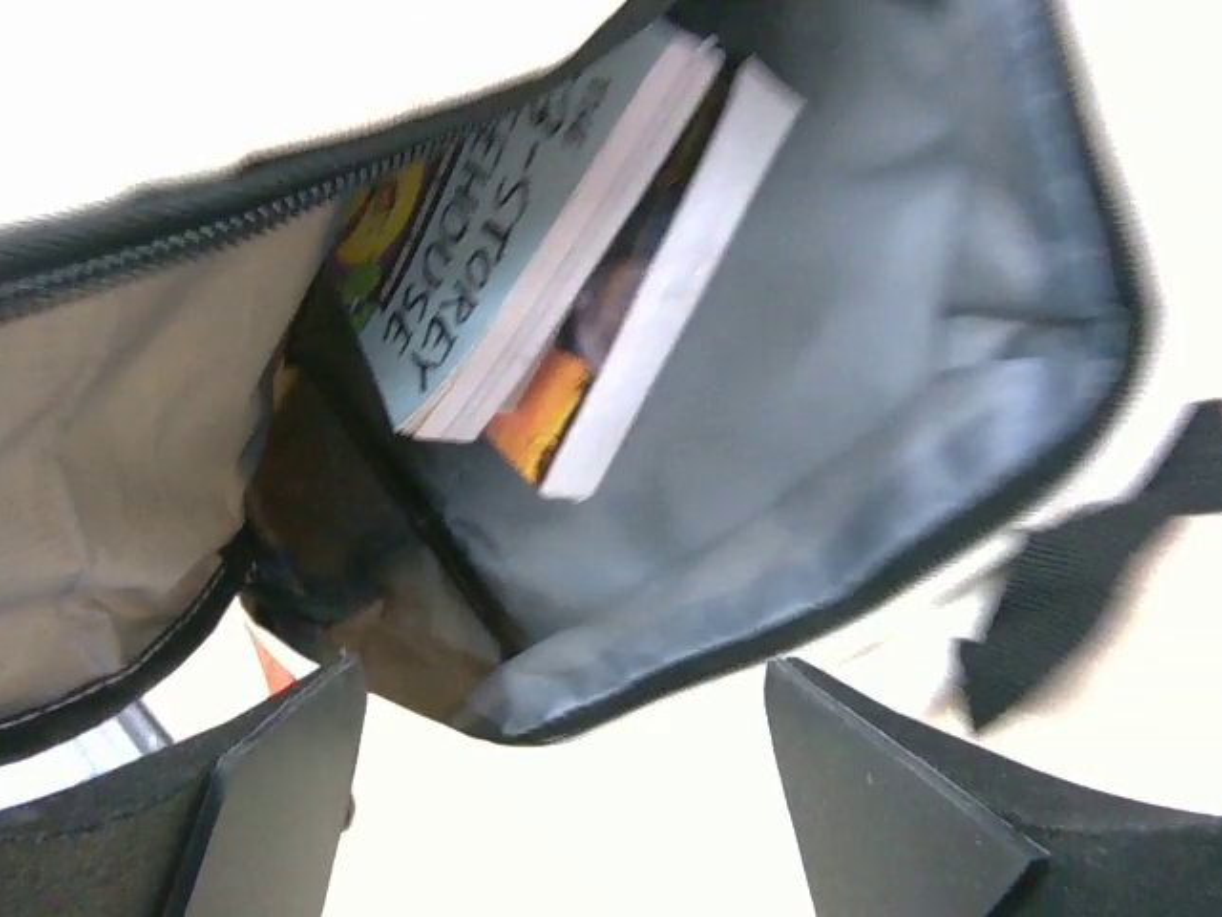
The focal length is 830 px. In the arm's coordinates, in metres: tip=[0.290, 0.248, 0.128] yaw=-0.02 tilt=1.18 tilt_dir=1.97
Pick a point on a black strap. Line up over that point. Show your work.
Black strap: at (1066, 572)
Going straight down, the gripper lands at: (869, 681)
Gap right in the image ≈ 0.054 m
Gap up in the image ≈ 0.023 m
Image right, in the arm's axes = (cos(yaw), sin(yaw)) = (cos(-0.02), sin(-0.02)) = (1.000, -0.020)
Image up, in the arm's axes = (-sin(yaw), cos(yaw)) = (0.020, 1.000)
Move = gap right × image right + gap up × image up = 0.054 × (1.000, -0.020) + 0.023 × (0.020, 1.000) = (0.054, 0.022) m
Goal = tip + move = (0.290, 0.248) + (0.054, 0.022) = (0.344, 0.270) m
Distance to move = √(0.054² + 0.022²) = 0.058 m
Already lined up (within 0.02 m)? 0.058 ≥ 0.02, so no
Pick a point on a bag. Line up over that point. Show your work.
Bag: at (77, 449)
Going straight down, the gripper lands at: (869, 681)
Gap right in the image ≈ -0.090 m
Gap up in the image ≈ 0.048 m
Image right, in the arm's axes = (cos(yaw), sin(yaw)) = (cos(-0.02), sin(-0.02)) = (1.000, -0.020)
Image up, in the arm's axes = (-sin(yaw), cos(yaw)) = (0.020, 1.000)
Move = gap right × image right + gap up × image up = -0.090 × (1.000, -0.020) + 0.048 × (0.020, 1.000) = (-0.089, 0.050) m
Goal = tip + move = (0.290, 0.248) + (-0.089, 0.050) = (0.201, 0.298) m
Distance to move = √((-0.089)² + 0.050²) = 0.102 m
Already lined up (within 0.02 m)? 0.102 ≥ 0.02, so no
